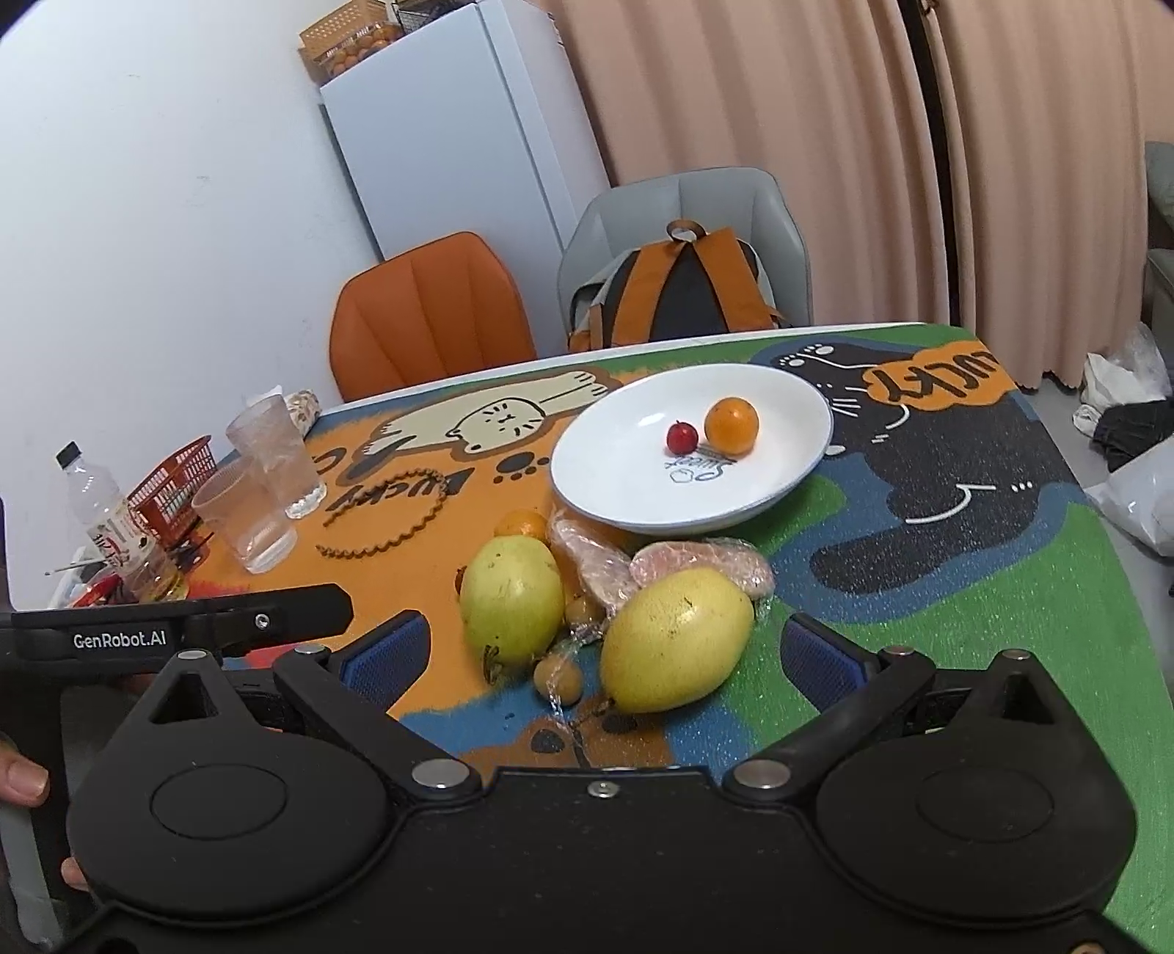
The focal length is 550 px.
Prompt: If a grasp were aimed at the exact centre of this view, on which side of the gripper would the red basket located at (x=165, y=494) be, left or right?
Response: Left

Prompt: To move the red basket located at (x=165, y=494) farther from the frame's centre, would a left or right pan of the camera help?
Response: Right

